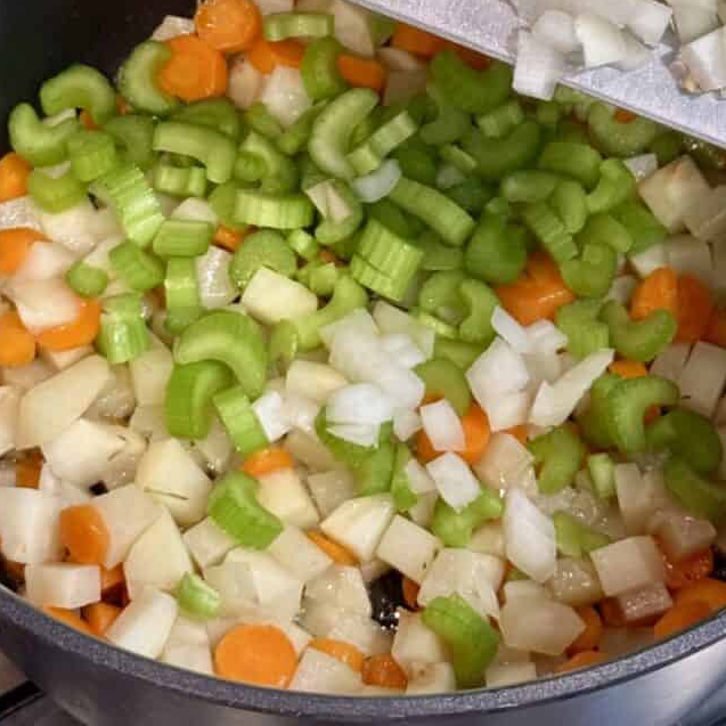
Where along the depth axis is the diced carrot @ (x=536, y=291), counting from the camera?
487 millimeters
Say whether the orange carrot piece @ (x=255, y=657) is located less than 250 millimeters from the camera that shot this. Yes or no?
No
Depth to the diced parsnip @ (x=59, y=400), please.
470 millimeters
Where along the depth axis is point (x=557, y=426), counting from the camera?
471 millimeters
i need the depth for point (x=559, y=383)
471 millimeters
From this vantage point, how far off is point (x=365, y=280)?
485 millimeters
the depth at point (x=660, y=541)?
457 millimeters
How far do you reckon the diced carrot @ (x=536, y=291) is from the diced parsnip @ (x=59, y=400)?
112 millimeters
